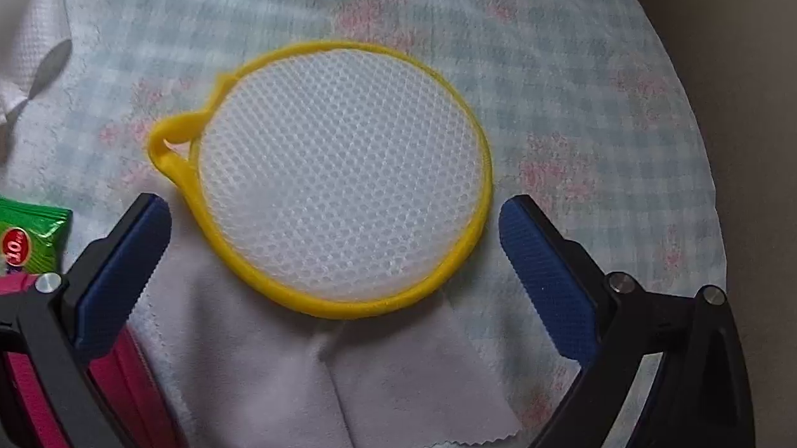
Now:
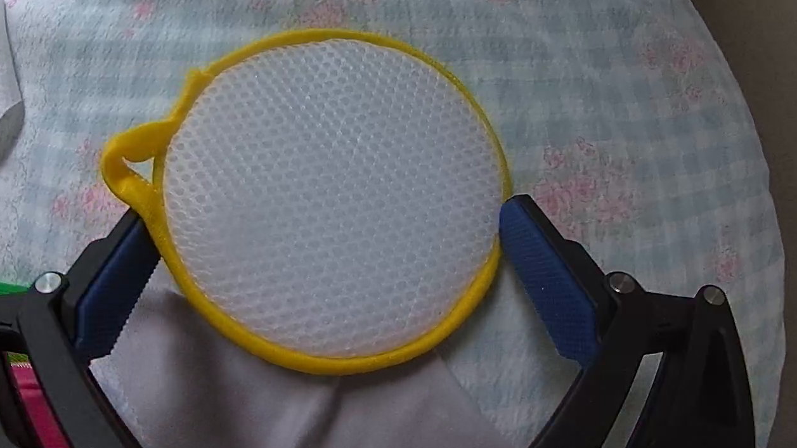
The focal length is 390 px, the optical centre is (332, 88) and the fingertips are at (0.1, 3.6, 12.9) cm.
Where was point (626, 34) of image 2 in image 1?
[602, 61]
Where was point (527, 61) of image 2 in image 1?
[520, 68]
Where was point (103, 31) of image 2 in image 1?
out of view
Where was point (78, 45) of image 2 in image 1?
out of view
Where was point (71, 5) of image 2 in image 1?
out of view
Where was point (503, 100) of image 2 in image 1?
[499, 93]
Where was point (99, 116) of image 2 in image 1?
[157, 60]
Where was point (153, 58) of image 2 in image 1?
[213, 18]
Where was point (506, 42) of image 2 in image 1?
[505, 50]
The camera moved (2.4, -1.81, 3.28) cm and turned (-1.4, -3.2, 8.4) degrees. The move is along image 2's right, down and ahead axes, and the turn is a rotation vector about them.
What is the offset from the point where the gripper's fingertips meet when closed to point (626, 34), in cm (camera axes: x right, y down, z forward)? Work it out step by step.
Same point in image 1: (602, 61)
Lens distortion: too large to triangulate
Depth by eye ≈ 14.3 cm
Right of the camera ≈ 13.8 cm
Down from the camera ≈ -2.6 cm
From the fingertips = (right, down, depth) − fingertips = (13.8, -2.6, 14.3) − (0.1, 3.6, 12.9) = (13.7, -6.2, 1.4) cm
Between the fingers? no
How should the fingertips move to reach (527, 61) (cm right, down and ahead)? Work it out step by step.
Same point in image 1: (520, 68)
Lens distortion: too large to triangulate
Depth by eye ≈ 14.1 cm
Right of the camera ≈ 7.8 cm
Down from the camera ≈ -1.1 cm
From the fingertips = (right, down, depth) − fingertips = (7.8, -1.1, 14.1) − (0.1, 3.6, 12.9) = (7.7, -4.7, 1.2) cm
Between the fingers? no
